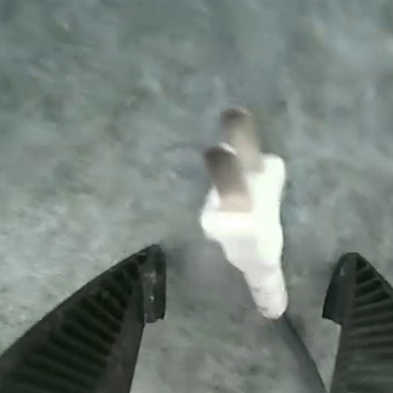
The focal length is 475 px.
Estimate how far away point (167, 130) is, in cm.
10.6
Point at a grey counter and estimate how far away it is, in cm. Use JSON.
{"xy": [15, 91], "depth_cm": 10.2}
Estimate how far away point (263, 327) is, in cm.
13.0
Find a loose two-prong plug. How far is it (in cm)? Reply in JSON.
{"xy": [243, 213], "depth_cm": 10.1}
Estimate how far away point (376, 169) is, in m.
0.112
